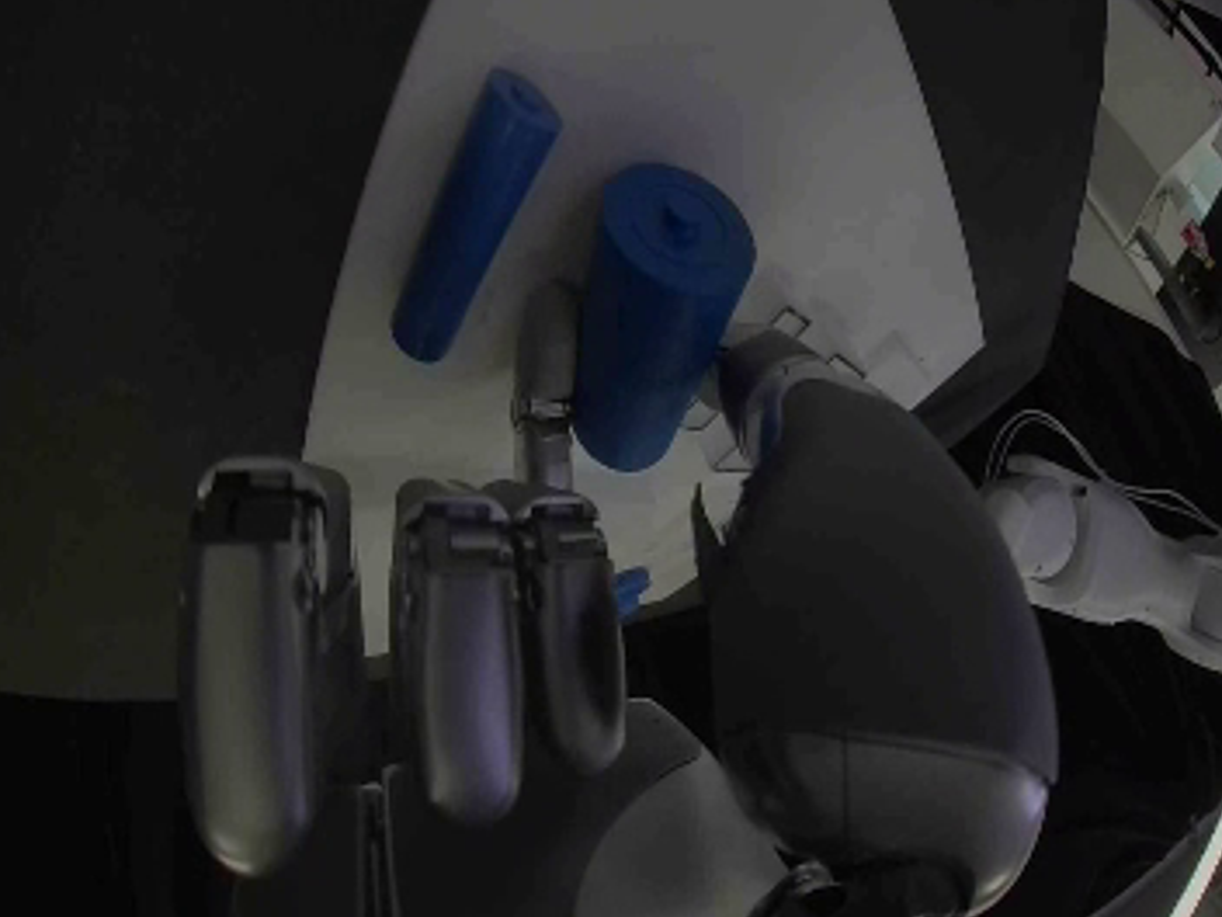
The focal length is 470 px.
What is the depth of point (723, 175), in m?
0.10
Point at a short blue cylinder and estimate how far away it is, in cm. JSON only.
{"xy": [512, 130], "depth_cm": 6.6}
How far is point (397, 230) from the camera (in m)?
0.09
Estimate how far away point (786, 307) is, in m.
0.14
